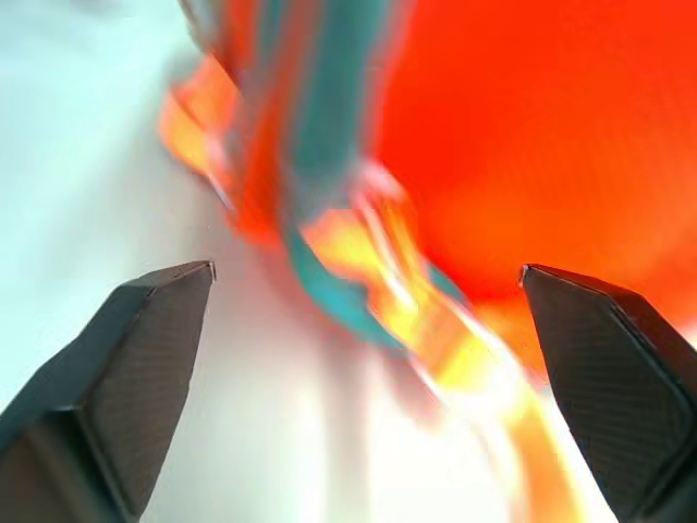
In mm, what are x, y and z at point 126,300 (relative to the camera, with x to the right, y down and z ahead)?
(-36, 6, 71)

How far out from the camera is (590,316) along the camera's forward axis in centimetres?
7.5

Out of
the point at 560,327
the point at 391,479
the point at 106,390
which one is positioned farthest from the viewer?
the point at 391,479

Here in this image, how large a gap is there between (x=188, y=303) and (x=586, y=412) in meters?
0.079

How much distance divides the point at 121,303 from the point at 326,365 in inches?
4.91

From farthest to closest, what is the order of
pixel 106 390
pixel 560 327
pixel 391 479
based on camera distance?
pixel 391 479, pixel 560 327, pixel 106 390

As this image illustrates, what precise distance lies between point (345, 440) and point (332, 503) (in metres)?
0.023

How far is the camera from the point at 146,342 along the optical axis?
0.068 metres

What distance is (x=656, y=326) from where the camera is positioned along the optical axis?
0.067 m

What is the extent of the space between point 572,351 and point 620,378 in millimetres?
14

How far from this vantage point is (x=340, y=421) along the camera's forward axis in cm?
17.3

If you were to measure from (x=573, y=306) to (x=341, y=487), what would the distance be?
0.117 metres

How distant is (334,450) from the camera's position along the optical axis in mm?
167

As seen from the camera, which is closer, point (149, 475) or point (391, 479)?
point (149, 475)

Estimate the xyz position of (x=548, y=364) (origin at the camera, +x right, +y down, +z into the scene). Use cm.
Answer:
(4.4, 2.2, 9.2)

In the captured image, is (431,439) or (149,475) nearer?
(149,475)

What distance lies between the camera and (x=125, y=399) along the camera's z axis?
0.063 meters

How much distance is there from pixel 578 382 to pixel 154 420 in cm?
7.6

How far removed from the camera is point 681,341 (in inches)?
2.53

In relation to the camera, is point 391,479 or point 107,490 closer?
point 107,490

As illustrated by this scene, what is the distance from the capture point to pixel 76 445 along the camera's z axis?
56 millimetres

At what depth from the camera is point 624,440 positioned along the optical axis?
67 millimetres

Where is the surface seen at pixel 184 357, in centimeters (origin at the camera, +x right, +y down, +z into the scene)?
(-3.2, 1.9, 8.6)
